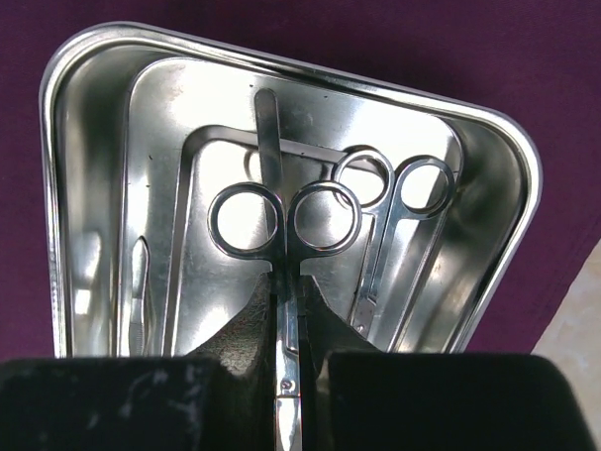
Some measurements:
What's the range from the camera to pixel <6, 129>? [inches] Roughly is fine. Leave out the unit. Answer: 6
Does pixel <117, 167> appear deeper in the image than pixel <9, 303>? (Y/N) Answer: N
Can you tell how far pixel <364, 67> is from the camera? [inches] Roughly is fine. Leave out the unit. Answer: 6
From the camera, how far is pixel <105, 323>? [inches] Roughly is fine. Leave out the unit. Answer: 7
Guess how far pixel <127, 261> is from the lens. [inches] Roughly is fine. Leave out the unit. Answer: 7
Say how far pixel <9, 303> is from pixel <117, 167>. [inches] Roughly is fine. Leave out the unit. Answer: 4
